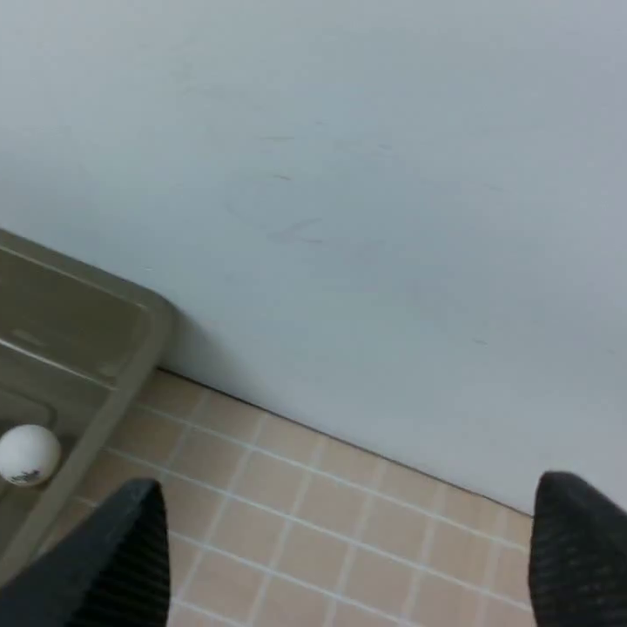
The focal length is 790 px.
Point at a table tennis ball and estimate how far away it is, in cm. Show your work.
Position in the image: (27, 451)
Opposite edges: (13, 482), (41, 426)
Span in the image = √((41 - 13)² + (482 - 426)²) = 63 px
True span ≈ 3.8 cm
Depth = focal length · true span / span in the image = 790 · 3.8 / 63 = 47.7 cm
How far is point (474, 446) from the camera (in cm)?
53.9
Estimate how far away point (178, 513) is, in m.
0.537
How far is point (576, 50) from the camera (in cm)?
29.3
